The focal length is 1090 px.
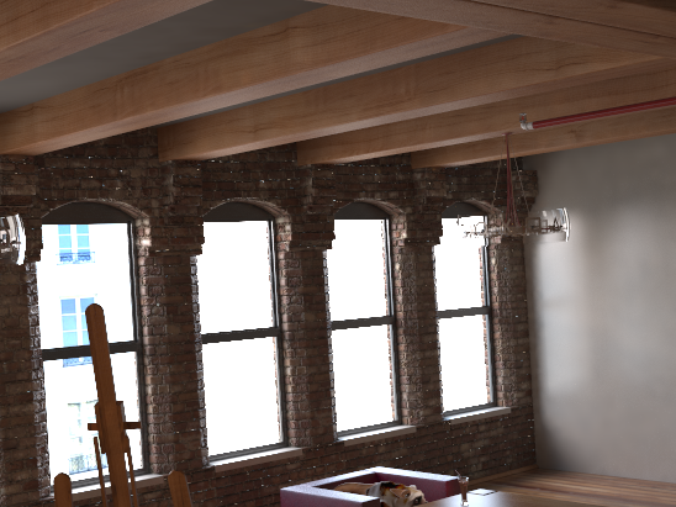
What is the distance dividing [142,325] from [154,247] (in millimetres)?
622

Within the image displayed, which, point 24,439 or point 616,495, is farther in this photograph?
point 616,495

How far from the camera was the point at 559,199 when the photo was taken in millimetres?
11432

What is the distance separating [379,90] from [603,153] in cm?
489

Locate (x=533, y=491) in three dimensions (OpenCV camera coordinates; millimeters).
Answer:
(1846, 2261, 10493)

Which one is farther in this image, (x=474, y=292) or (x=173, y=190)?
(x=474, y=292)

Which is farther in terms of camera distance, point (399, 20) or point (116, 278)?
point (116, 278)

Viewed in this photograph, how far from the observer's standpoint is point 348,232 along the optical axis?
33.5ft

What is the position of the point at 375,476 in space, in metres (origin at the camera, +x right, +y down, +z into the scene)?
(0.29, 1.76, 8.60)

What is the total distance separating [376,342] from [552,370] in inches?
87.7

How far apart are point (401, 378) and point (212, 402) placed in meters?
2.26

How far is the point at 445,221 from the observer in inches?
441

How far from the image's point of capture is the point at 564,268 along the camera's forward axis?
11417mm

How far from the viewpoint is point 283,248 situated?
31.1 ft

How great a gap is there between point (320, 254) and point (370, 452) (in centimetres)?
188

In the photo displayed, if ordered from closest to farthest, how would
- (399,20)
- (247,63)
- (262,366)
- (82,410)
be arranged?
(399,20)
(247,63)
(82,410)
(262,366)

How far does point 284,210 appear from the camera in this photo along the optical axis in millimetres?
9356

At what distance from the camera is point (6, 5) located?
4.14 metres

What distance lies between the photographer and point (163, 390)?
27.7ft

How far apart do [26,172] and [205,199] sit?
67.3 inches

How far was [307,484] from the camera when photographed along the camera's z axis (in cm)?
824

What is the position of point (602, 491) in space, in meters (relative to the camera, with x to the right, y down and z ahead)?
(2.46, 2.22, 10.37)

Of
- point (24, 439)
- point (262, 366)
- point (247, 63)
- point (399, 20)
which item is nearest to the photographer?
point (399, 20)
